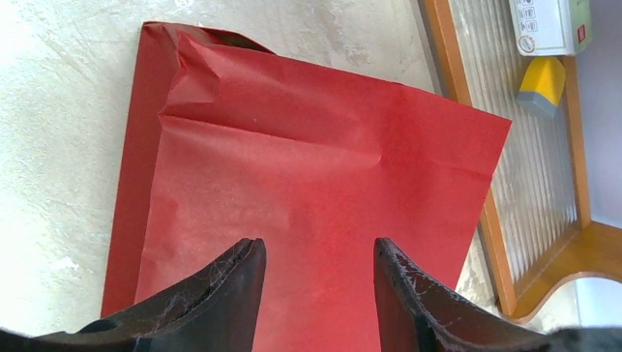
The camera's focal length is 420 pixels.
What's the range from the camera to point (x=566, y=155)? 481 millimeters
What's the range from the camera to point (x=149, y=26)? 223 millimeters
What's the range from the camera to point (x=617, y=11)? 373 millimeters
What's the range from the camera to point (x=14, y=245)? 225 millimeters
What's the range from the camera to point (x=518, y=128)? 423 millimeters
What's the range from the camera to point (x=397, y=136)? 238 millimeters
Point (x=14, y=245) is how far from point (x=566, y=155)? 532 millimeters
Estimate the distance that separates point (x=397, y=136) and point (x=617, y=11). 307 millimeters
